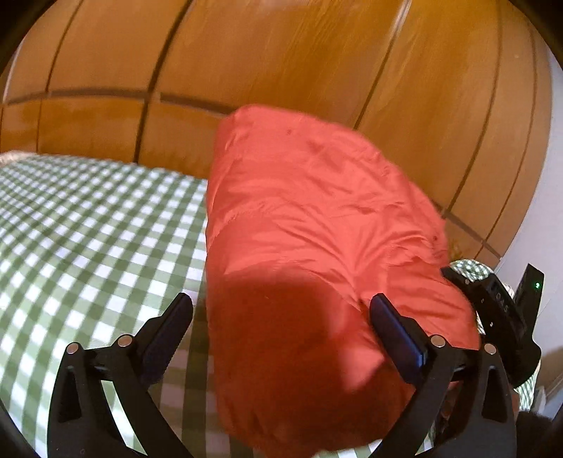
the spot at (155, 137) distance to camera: 34.9 cm
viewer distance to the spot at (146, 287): 17.3 cm
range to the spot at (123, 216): 23.2 cm
